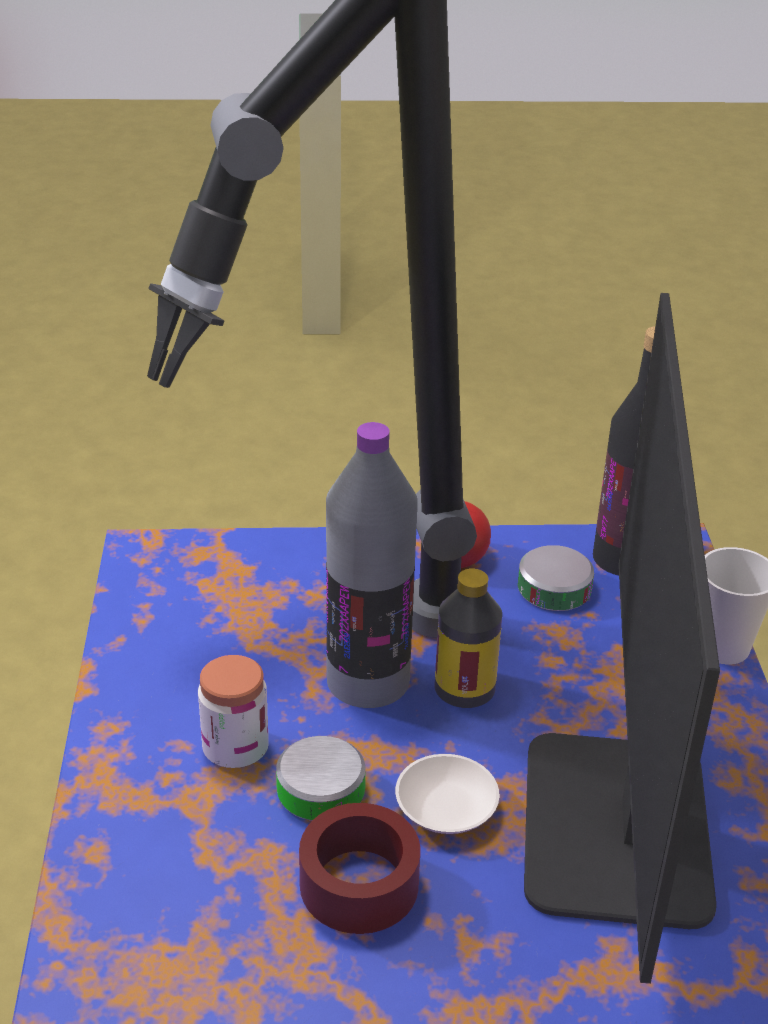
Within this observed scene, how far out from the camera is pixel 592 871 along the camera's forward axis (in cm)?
124.1

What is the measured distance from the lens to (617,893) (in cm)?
122.2

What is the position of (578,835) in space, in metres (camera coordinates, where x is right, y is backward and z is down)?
(0.180, -1.275, 0.300)

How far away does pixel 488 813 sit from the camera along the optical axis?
1.283 meters

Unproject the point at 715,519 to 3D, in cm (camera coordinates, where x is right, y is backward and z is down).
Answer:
(79.7, -330.6, 1.8)

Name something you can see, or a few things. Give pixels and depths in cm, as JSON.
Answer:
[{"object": "monitor", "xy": [659, 713], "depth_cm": 103.0}, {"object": "bottle", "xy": [468, 643], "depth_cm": 137.1}]

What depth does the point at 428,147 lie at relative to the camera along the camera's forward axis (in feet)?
3.899

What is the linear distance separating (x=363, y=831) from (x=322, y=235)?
2.788 metres

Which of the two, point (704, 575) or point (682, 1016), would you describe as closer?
point (704, 575)

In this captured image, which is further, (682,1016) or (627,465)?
(627,465)

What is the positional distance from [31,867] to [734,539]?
1758 mm

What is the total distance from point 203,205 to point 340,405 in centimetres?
246.0

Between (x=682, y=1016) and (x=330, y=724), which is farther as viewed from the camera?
(x=330, y=724)

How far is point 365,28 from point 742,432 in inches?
105.35

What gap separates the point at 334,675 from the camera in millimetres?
1416

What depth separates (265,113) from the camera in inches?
46.98

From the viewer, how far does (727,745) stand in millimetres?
1387

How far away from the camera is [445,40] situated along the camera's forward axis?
1145mm
